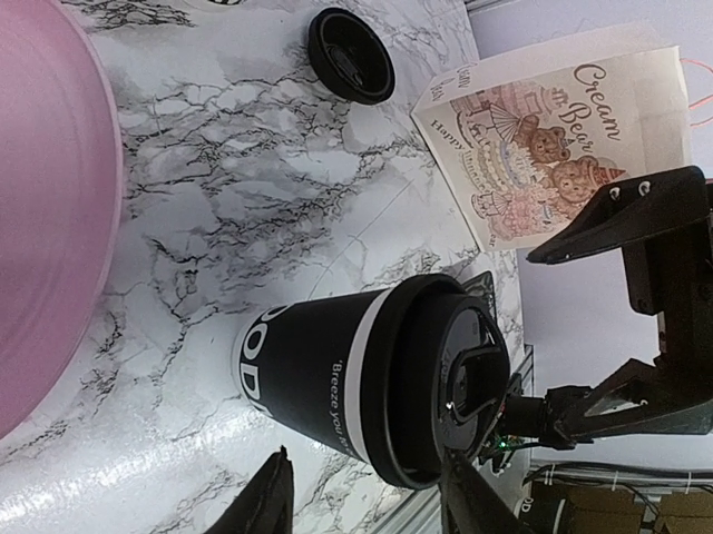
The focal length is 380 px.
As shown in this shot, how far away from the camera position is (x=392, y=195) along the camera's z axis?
32.5cm

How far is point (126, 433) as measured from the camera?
141mm

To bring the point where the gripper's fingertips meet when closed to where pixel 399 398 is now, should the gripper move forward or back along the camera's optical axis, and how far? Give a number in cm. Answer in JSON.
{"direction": "forward", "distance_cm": 2.2}

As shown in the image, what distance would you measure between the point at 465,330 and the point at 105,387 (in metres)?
0.157

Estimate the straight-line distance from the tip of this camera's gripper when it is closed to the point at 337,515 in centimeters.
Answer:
19.7

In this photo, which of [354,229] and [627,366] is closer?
[627,366]

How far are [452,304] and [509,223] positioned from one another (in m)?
0.335

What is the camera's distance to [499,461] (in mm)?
523

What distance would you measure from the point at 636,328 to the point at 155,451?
29.10 inches

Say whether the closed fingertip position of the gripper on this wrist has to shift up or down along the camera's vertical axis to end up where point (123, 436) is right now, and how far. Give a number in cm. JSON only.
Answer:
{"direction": "down", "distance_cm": 2.3}

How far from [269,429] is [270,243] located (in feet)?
0.368

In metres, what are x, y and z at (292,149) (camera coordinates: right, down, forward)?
(-0.047, -0.083, 0.237)

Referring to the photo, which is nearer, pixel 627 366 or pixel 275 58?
pixel 627 366

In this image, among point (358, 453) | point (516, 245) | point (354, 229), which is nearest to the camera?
point (358, 453)

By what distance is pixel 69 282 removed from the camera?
0.119 m

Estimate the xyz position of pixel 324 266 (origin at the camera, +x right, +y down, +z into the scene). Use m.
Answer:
(-0.026, -0.006, 0.254)

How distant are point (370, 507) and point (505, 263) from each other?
41.7cm

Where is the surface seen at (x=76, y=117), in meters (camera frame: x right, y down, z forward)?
(-0.124, -0.068, 0.120)

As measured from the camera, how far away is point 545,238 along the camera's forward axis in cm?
41.4

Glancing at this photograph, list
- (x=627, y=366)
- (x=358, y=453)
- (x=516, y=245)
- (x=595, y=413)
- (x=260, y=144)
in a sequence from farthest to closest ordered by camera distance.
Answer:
1. (x=516, y=245)
2. (x=260, y=144)
3. (x=627, y=366)
4. (x=595, y=413)
5. (x=358, y=453)

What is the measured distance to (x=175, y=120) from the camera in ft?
0.563

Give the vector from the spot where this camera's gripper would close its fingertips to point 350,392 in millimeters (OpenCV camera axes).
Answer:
(-5, -14, 28)

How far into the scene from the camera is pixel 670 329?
6.04 inches

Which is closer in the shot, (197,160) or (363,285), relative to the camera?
(197,160)

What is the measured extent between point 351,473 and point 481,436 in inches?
5.99

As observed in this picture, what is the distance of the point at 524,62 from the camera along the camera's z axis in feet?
1.009

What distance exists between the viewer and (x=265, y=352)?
6.58 inches
